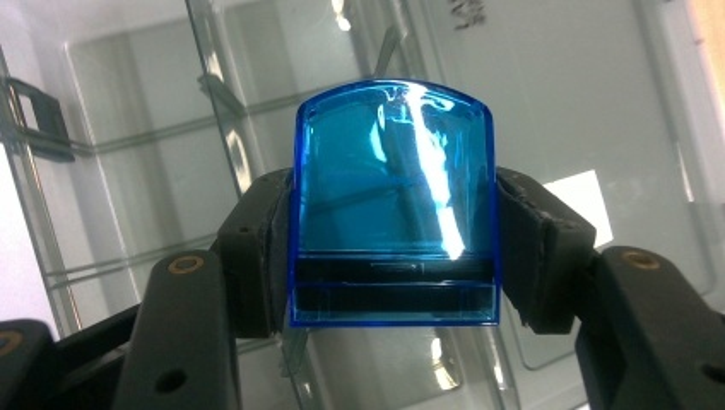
[request] Depth of the surface at (513, 151) from the viewer (millimeters)?
[reply] 170
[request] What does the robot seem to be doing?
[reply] Moving a blue plastic item over a clear divided container
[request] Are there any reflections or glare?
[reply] Yes, bright glare shows on the shiny plastic surfaces.
[request] Could you work out the distance between the small translucent blue case seen at (394, 205) and the surface at (29, 103) (millimeters)?
[reply] 157
[request] What is the range offset of the surface at (29, 103) behind the surface at (442, 193) (millimeters)?
[reply] 58
[request] Compare the depth of the surface at (76, 200) and the small translucent blue case seen at (394, 205); which is closer to the camera?
[reply] small translucent blue case seen at (394, 205)
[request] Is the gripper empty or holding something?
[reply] Holding something
